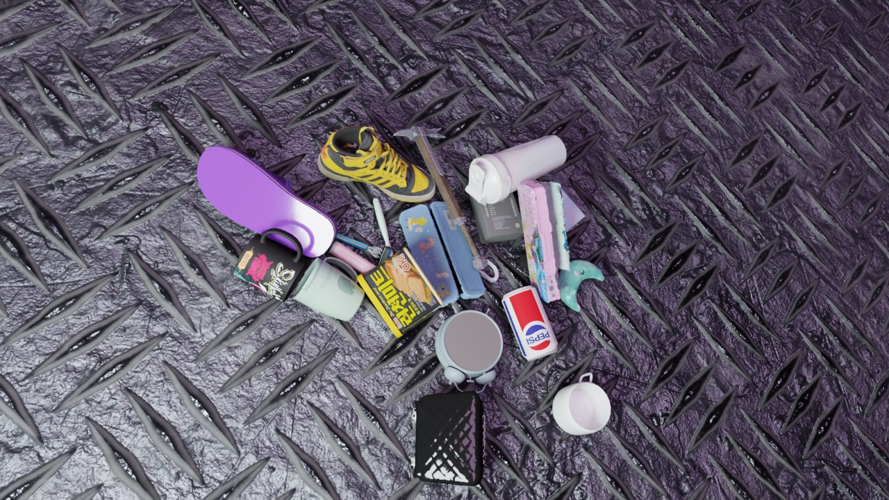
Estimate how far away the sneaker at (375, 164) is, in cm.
121.5
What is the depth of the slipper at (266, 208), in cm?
114.4
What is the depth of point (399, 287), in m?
1.102
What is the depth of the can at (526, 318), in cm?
121.8
